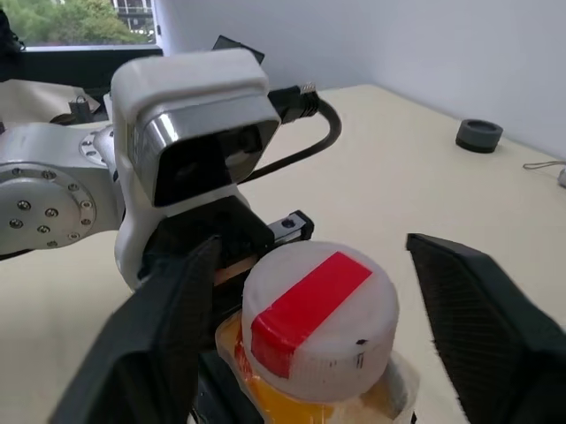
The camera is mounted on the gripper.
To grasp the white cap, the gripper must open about 4.1 cm.
